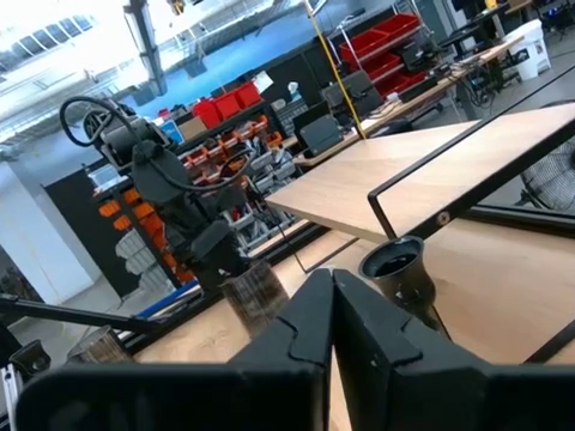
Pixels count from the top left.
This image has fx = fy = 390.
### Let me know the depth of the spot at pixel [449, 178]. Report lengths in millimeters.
Around 290 mm.

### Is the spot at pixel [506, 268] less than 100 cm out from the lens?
Yes

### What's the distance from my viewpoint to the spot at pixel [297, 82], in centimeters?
476.1 cm from the camera.

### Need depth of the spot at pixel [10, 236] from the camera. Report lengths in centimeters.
Estimated at 451.6 cm.

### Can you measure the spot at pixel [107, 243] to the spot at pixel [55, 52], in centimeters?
Best guess: 215.3 cm.

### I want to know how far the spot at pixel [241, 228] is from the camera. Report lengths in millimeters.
Roughly 2415 mm.

